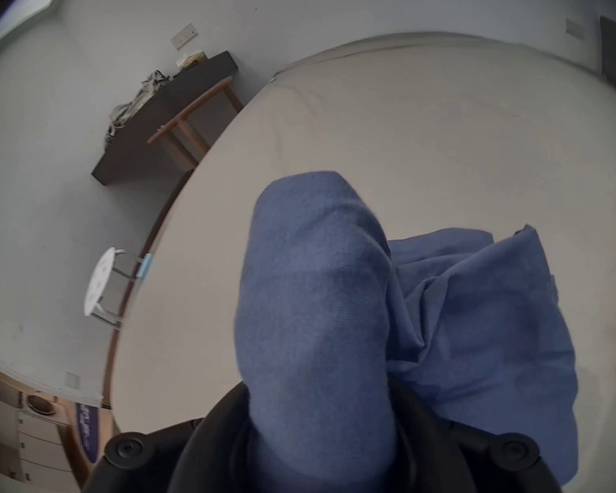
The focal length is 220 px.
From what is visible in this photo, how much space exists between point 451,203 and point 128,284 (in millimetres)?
1775

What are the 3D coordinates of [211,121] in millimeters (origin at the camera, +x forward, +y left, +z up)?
(1202, 611, 790)

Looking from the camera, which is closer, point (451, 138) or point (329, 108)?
point (451, 138)

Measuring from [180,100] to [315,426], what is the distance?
3.380 feet

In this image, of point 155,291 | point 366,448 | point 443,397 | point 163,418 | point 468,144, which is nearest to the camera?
point 366,448

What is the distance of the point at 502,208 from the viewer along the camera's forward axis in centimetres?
14.8

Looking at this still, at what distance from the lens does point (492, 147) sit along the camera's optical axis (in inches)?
7.40

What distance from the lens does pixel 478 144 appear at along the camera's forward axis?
0.198m

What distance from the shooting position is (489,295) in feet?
0.335

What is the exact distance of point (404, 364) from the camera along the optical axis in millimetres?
102

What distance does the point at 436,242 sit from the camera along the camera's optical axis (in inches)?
5.90

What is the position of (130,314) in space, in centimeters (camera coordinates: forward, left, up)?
(29.4, 30.7, -10.6)

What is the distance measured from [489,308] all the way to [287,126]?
1.379ft

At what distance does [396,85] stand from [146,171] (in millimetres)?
1733

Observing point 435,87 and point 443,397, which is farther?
point 435,87

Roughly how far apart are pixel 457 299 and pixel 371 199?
12.9 cm

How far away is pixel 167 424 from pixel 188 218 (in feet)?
1.023

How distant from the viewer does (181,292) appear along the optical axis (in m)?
0.254

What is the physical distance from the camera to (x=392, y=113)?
0.292 meters

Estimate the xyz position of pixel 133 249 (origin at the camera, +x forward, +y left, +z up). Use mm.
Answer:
(1280, 1233, 8)

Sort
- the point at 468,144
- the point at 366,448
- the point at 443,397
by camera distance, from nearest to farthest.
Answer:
the point at 366,448, the point at 443,397, the point at 468,144

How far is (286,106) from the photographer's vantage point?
0.474 metres

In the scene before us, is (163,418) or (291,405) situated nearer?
(291,405)
